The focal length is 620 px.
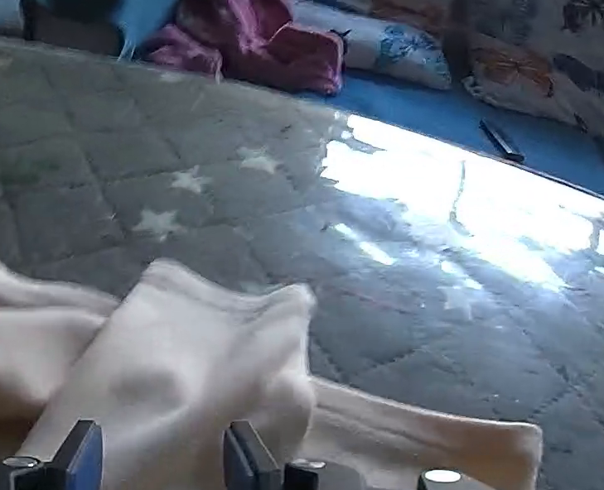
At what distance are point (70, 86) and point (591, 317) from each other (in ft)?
1.25

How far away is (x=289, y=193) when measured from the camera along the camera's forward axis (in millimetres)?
353

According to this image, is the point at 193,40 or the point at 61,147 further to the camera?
the point at 193,40

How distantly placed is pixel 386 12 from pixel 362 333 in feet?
4.68

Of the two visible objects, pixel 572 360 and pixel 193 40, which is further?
pixel 193 40

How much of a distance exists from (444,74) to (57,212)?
131.9 centimetres

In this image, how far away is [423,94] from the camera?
1412 mm

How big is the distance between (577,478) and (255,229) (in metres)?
0.20

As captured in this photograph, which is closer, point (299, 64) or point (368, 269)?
point (368, 269)

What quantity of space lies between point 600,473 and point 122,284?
23.4 cm

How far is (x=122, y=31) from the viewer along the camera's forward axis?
109.2 cm

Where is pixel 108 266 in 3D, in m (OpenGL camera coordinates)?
(-0.089, -0.010, -0.275)

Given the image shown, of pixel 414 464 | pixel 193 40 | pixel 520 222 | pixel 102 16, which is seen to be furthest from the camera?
pixel 193 40

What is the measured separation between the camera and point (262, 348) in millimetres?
222

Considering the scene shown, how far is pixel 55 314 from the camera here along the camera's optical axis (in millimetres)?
209

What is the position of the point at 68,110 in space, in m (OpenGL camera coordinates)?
(-0.154, 0.094, -0.387)

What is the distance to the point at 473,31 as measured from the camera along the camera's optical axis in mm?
1554

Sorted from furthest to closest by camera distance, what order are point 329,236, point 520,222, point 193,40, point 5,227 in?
point 193,40
point 520,222
point 329,236
point 5,227

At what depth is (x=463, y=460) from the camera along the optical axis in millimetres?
217

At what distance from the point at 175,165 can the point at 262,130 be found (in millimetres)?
79

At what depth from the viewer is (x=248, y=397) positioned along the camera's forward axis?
0.658ft

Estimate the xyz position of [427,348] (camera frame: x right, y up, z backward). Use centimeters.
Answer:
(5.9, -4.6, -27.6)

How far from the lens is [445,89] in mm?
1468
